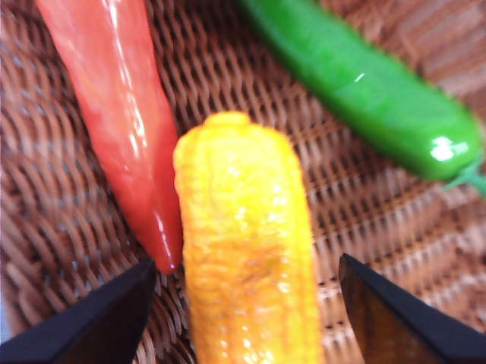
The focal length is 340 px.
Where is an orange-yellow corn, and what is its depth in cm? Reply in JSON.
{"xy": [244, 251], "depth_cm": 11.1}
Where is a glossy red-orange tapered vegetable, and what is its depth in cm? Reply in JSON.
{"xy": [122, 122], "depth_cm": 13.2}
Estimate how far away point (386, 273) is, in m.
0.16
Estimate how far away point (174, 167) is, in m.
0.12
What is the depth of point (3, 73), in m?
0.12
